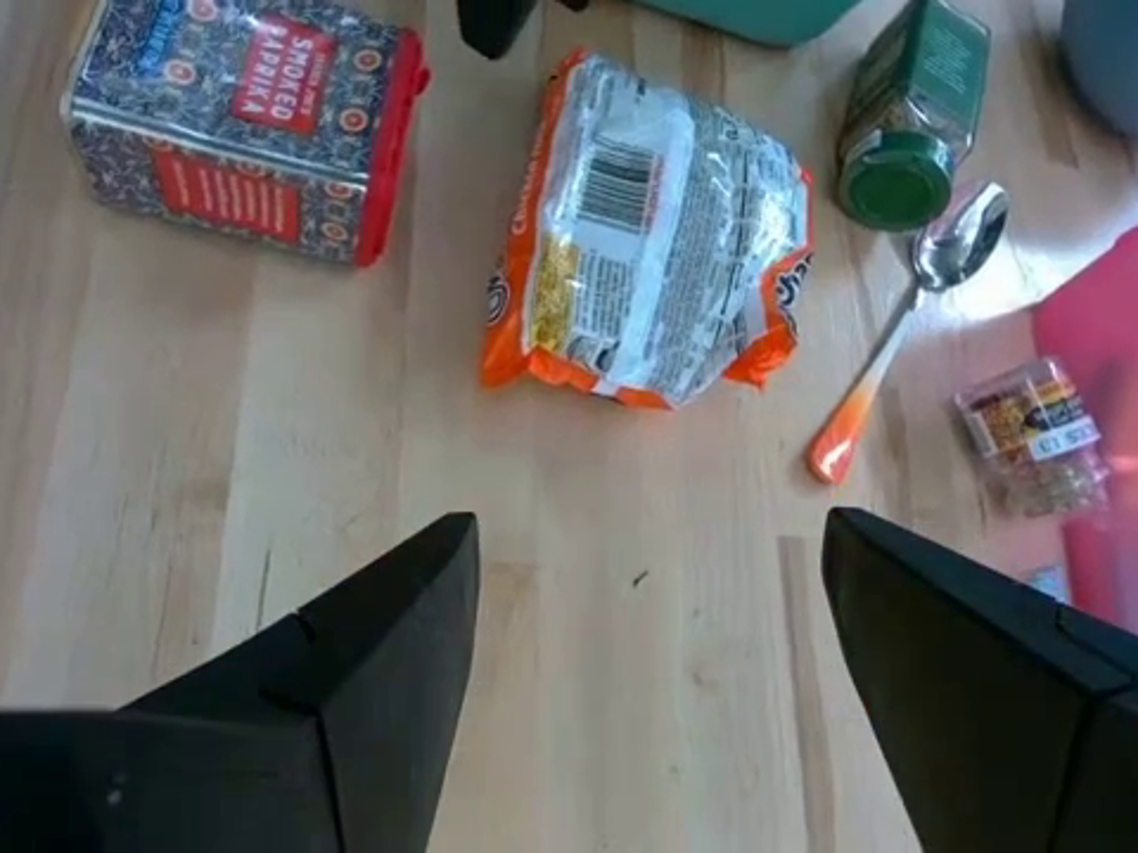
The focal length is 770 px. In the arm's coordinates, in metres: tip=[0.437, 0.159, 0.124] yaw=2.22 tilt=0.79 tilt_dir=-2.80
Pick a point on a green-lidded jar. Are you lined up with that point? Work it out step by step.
Green-lidded jar: pixel (911, 107)
Where the gripper would land if lowered vertically: (500, 643)
Gap right in the image ~ 0.151 m
Gap up in the image ~ 0.211 m
Image right, in the arm's axes = (cos(yaw), sin(yaw)) = (cos(2.22), sin(2.22)) = (-0.605, 0.797)
Image up, in the arm's axes = (-sin(yaw), cos(yaw)) = (-0.797, -0.605)
Move = gap right * image right + gap up * image up = 0.151 * (-0.605, 0.797) + 0.211 * (-0.797, -0.605) = (-0.260, -0.007) m
New position = tip + move = (0.437, 0.159) + (-0.260, -0.007) = (0.177, 0.152) m
Length of the move = sqrt((-0.260)**2 + (-0.007)**2) = 0.260 m
Lined up (within 0.02 m)? 0.260 >= 0.02, so no
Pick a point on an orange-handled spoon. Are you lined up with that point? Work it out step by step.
Orange-handled spoon: pixel (847, 425)
Where the gripper would land if lowered vertically: (500, 643)
Gap right in the image ~ 0.131 m
Gap up in the image ~ 0.085 m
Image right, in the arm's axes = (cos(yaw), sin(yaw)) = (cos(2.22), sin(2.22)) = (-0.605, 0.797)
Image up, in the arm's axes = (-sin(yaw), cos(yaw)) = (-0.797, -0.605)
Move = gap right * image right + gap up * image up = 0.131 * (-0.605, 0.797) + 0.085 * (-0.797, -0.605) = (-0.147, 0.053) m
New position = tip + move = (0.437, 0.159) + (-0.147, 0.053) = (0.290, 0.212) m
Length of the move = sqrt((-0.147)**2 + 0.053**2) = 0.156 m
Lined up (within 0.02 m)? 0.156 >= 0.02, so no
